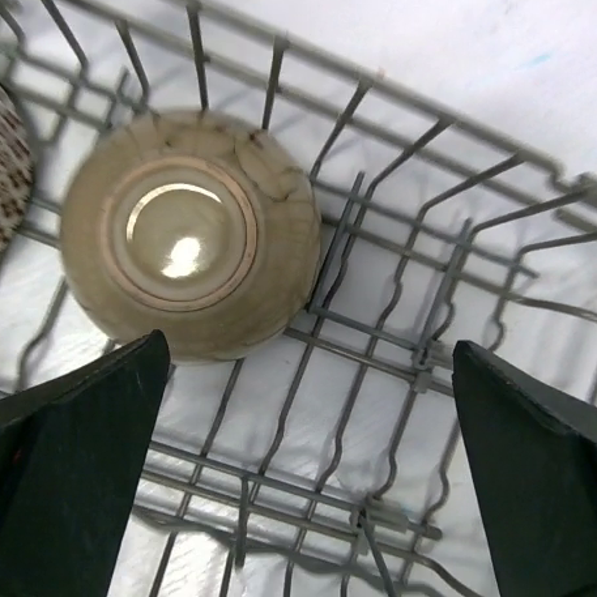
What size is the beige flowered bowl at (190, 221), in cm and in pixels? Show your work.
Physical size ~ 9.6 cm
Edges: (62, 235), (319, 235)
Size in pixels = 319 - 62 = 257 px
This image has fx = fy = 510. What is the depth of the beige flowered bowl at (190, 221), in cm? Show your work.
Depth = focal length * physical size / size in pixels = 510 * 9.6 / 257 = 19.1 cm
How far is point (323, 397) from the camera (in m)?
0.25
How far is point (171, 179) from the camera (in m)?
0.17
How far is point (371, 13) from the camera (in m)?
0.26
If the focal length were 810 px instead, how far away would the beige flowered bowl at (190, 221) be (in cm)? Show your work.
Depth = focal length * physical size / size in pixels = 810 * 9.6 / 257 = 30.3 cm
